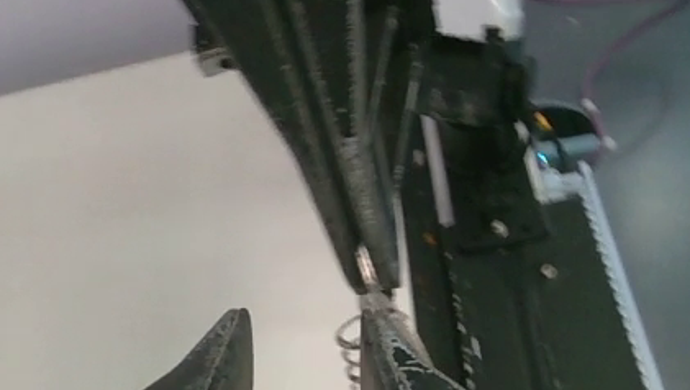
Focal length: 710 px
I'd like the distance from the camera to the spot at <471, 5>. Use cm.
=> Around 50.2 cm.
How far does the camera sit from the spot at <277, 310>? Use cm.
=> Around 58.9 cm.
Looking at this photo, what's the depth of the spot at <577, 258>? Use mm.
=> Around 556 mm.
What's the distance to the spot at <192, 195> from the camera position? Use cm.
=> Around 68.9 cm.
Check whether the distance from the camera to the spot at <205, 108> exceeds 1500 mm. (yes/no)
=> No.
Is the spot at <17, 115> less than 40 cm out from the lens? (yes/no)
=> No.
